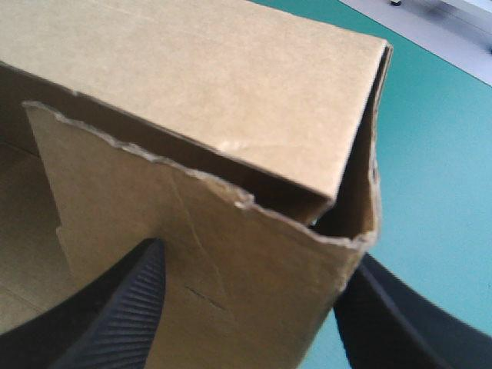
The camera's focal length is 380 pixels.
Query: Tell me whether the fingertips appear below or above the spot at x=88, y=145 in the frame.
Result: Below.
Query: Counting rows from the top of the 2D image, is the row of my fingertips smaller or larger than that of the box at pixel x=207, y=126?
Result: Larger.
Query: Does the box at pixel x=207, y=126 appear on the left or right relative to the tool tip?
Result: Left.
